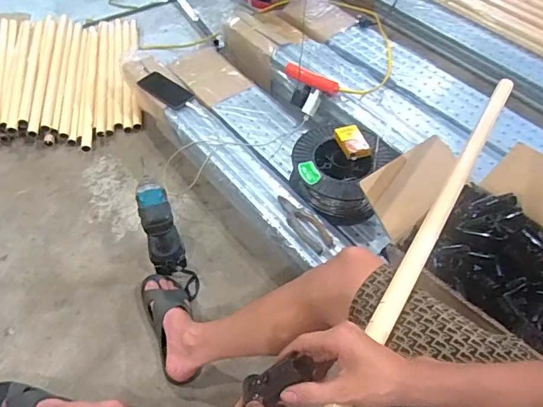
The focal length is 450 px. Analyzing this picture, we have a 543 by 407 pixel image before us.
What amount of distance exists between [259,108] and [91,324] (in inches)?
28.41

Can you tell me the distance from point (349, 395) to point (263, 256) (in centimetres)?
68.3

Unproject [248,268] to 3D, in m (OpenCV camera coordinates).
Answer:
(-0.056, 0.156, 1.079)

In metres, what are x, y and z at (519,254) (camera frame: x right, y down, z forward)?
(0.445, 0.091, 0.803)

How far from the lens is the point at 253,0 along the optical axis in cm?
166.1

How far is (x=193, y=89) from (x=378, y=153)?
573 millimetres

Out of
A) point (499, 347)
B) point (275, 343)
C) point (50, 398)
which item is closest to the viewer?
point (499, 347)

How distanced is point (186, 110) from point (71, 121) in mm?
379

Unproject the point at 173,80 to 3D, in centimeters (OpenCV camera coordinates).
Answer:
(-27.5, -34.4, 125.1)

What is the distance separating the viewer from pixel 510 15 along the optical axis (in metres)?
1.561

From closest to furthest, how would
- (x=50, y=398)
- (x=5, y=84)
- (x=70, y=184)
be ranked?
(x=50, y=398) → (x=70, y=184) → (x=5, y=84)

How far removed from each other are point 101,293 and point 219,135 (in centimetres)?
46.8

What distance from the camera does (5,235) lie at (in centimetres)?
111.6

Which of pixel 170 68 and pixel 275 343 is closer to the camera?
pixel 275 343

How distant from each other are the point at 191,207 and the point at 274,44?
57.6cm

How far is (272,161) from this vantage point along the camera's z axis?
1.189 metres

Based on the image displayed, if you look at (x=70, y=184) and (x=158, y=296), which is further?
(x=70, y=184)

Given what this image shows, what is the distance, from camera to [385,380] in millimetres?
428

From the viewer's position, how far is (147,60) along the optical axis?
128.6 cm

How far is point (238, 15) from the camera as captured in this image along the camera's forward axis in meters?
1.395

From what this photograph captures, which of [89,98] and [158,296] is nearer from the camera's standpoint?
[158,296]

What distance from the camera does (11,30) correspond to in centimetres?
151.8

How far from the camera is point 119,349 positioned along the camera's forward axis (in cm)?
94.9
